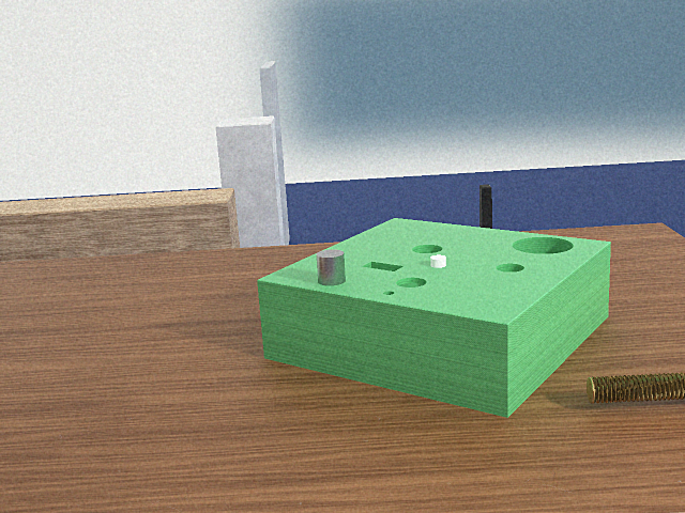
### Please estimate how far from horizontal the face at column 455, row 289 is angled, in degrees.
0

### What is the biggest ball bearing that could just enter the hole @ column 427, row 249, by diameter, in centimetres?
2.3

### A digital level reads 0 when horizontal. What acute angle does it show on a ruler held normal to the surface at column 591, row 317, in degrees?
0

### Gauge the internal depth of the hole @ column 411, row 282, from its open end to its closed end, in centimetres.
0.4

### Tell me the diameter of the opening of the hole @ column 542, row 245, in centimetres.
4.4

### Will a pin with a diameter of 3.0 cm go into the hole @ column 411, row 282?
No

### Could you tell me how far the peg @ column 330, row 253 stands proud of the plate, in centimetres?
2.0

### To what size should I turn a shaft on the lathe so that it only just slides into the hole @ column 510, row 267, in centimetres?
1.9

